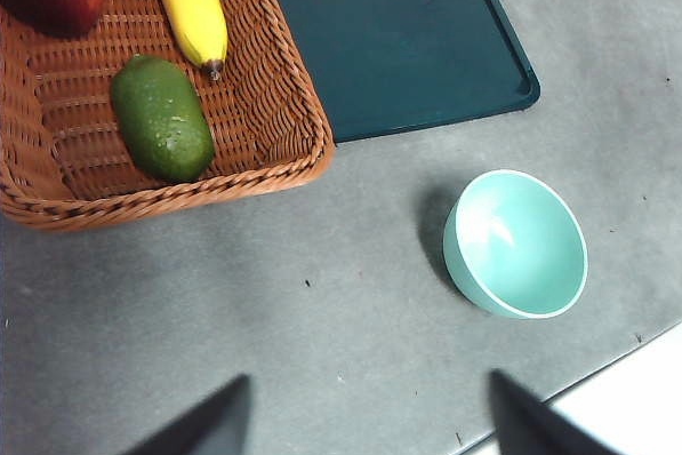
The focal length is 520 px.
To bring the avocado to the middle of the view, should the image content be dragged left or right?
Right.
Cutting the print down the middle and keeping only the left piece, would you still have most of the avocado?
Yes.
